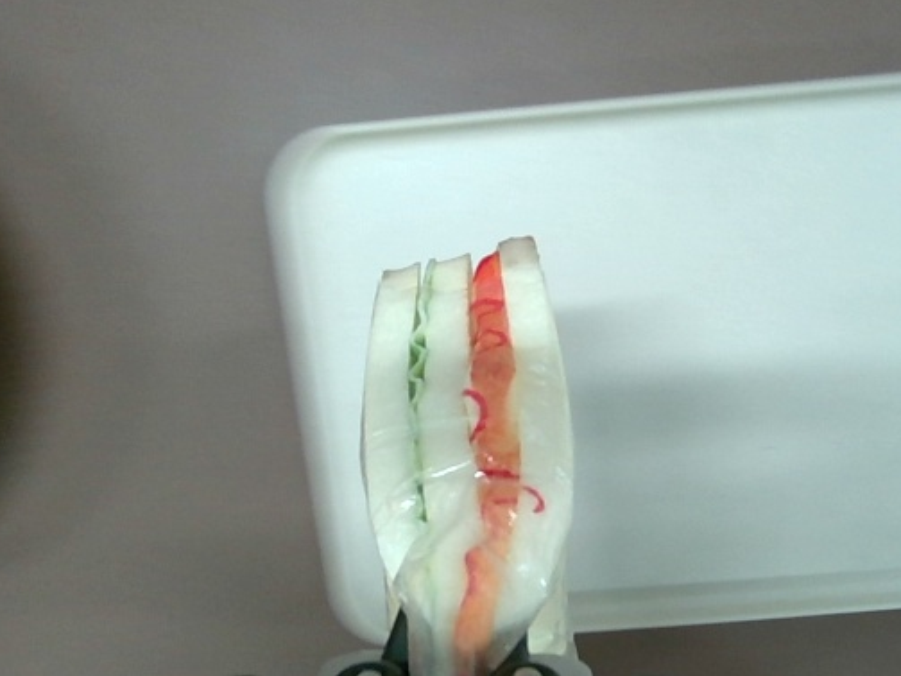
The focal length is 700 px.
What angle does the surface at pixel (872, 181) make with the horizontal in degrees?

0

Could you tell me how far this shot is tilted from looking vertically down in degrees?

10

